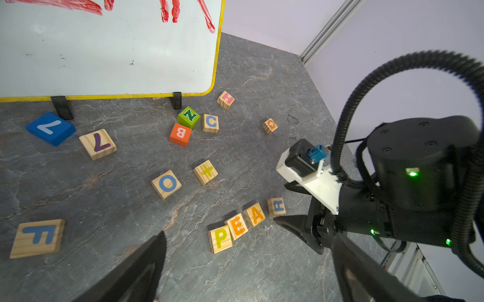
From the wrist camera, does the block at x=165, y=184 show up left or right of the gripper?
(A) left
(B) right
-> (A)
vertical offset, wrist-cam image, gripper line to the solid blue cube at x=49, y=127
-> up: 14 mm
How far are the fingers' ends from the yellow-rimmed whiteboard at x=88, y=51?
(A) 289 mm
(B) 478 mm
(C) 789 mm
-> (A)
Sideways, where's the solid blue cube at x=49, y=127 compared to the fingertips?
(A) left: 244 mm
(B) right: 244 mm
-> (A)
Given the gripper's current pointing direction, how far ahead of the fingertips is the block at x=165, y=184?
(A) 824 mm
(B) 459 mm
(C) 255 mm
(D) 142 mm
-> (D)
